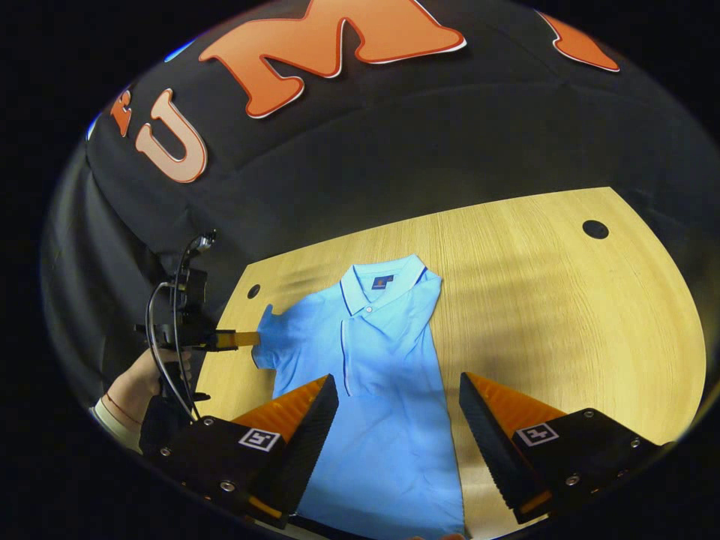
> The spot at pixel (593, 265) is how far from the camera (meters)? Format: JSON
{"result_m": 0.245}
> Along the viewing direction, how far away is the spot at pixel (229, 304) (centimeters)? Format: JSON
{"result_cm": 68.8}
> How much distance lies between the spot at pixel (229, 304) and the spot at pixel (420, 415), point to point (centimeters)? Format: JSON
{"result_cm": 67.1}
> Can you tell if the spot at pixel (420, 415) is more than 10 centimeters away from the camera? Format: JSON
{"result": true}
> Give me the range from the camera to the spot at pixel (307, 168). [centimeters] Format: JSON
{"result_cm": 41.5}
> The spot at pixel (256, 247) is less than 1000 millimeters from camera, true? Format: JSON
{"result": true}
